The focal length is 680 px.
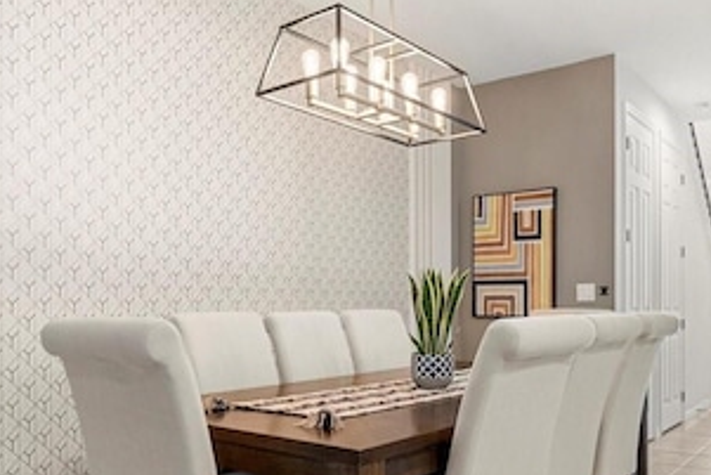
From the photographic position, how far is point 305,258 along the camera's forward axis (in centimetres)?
378

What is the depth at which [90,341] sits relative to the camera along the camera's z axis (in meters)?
1.43

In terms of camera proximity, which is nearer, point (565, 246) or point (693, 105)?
point (565, 246)

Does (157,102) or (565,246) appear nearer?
(157,102)

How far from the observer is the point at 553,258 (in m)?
4.76

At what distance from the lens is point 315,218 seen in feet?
12.7

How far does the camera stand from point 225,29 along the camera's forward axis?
3.43 m

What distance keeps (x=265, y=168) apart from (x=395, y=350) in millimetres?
1153

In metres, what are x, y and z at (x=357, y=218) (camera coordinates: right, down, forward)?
(0.00, -0.10, 4.23)

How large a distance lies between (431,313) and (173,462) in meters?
1.25

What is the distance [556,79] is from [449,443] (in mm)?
3720

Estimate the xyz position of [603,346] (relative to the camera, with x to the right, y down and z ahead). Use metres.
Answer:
(0.73, 0.33, 2.07)

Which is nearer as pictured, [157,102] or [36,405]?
[36,405]

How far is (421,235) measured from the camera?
484 centimetres

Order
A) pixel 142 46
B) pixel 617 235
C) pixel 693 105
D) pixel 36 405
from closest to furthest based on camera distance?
pixel 36 405 < pixel 142 46 < pixel 617 235 < pixel 693 105

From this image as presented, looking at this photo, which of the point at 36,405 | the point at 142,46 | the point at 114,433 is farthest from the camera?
the point at 142,46

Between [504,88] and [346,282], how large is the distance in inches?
81.1

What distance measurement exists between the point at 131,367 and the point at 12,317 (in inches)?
52.5

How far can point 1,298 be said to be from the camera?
2408 mm

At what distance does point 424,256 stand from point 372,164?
852 millimetres

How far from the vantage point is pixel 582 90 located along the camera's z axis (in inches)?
188

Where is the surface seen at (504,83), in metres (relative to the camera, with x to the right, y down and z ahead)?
(1.06, -1.10, 5.17)

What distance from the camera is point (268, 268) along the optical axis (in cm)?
353
